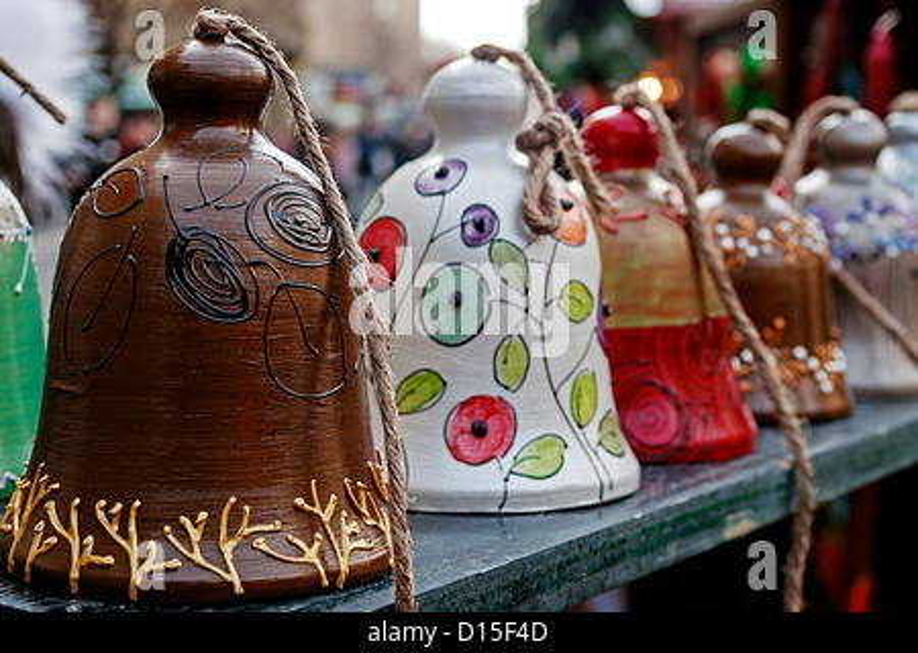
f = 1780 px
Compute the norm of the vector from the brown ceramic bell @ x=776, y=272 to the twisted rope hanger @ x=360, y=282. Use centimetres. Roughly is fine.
23

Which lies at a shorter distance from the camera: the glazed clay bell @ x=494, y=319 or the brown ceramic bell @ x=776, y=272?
glazed clay bell

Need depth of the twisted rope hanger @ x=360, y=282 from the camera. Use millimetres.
432

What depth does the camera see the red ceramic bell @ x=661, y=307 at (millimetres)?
560

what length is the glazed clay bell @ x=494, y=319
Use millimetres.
126

